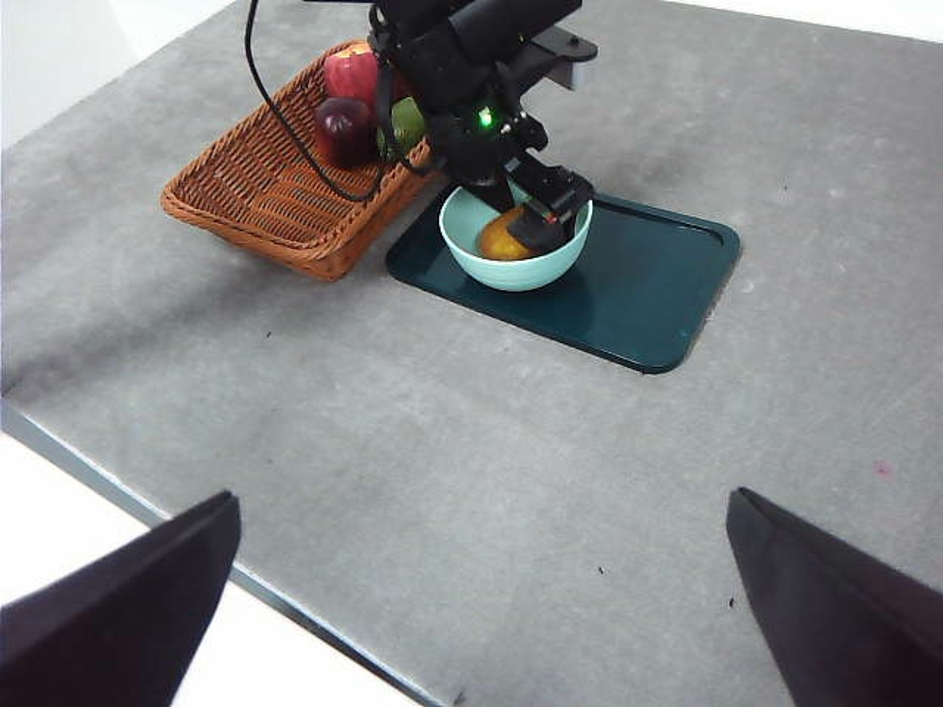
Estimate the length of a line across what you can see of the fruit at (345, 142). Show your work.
Real size ≈ 6.3 cm
Opposite edges: (343, 97), (347, 167)
Size in the image = sqrt((347 - 343)^2 + (167 - 97)^2) = 70 px
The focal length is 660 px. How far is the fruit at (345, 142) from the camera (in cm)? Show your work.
Distance = focal length * real size / size in the image = 660 * 6.3 / 70 = 59.4 cm
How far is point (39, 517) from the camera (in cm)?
46.6
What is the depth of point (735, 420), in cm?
45.0
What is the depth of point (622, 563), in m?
0.40
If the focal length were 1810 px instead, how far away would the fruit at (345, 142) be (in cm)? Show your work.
Distance = focal length * real size / size in the image = 1810 * 6.3 / 70 = 162.9 cm
